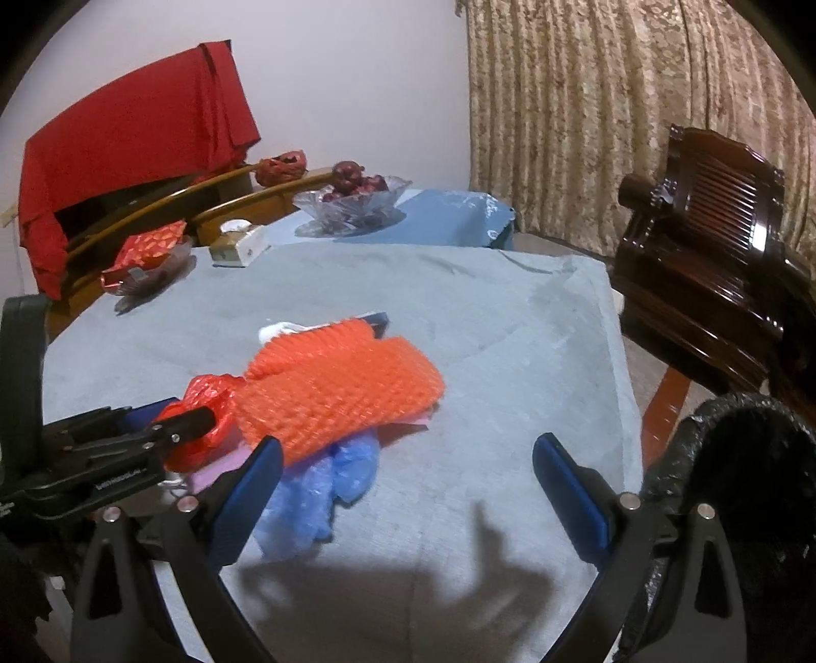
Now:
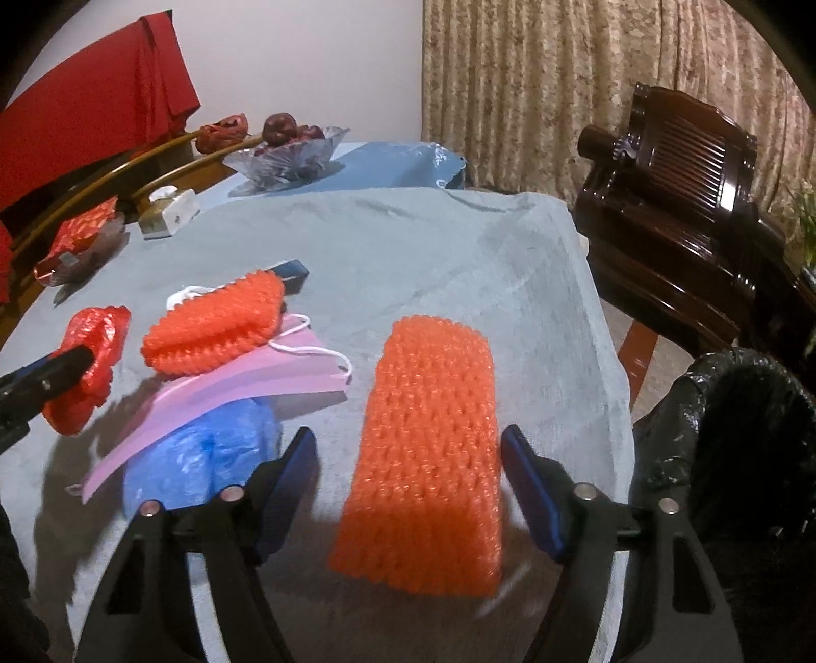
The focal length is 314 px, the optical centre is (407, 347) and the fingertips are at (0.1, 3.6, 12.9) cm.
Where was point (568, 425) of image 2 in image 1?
[592, 452]
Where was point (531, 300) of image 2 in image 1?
[570, 354]
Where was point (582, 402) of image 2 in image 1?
[604, 435]
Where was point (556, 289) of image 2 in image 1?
[590, 345]
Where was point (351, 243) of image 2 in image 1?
[422, 296]
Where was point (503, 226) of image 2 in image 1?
[550, 287]
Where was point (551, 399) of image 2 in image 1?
[580, 432]
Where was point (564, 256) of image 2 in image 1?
[599, 317]
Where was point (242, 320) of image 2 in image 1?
[348, 359]
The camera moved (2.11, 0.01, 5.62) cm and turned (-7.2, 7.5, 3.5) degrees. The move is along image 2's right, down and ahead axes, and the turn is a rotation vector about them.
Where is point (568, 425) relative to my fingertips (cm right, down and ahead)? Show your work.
In image 1: (592, 452)
Lens distortion: too large to triangulate
Depth by eye ~ 13.9 cm
Right of the camera ~ 8.1 cm
Down from the camera ~ 3.9 cm
Offset = (right, down, depth) - fingertips = (8.1, 3.9, 13.9) - (0.1, 3.6, 12.9) = (8.0, 0.3, 1.0) cm
Would the fingertips close on that exact spot? no
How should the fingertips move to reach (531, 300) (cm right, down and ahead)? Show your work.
In image 1: (570, 354)
Lens distortion: too large to triangulate
Depth by eye ~ 21.1 cm
Right of the camera ~ 8.8 cm
Down from the camera ~ -3.4 cm
Offset = (right, down, depth) - fingertips = (8.8, -3.4, 21.1) - (0.1, 3.6, 12.9) = (8.7, -7.0, 8.2) cm
Would the fingertips close on that exact spot? no
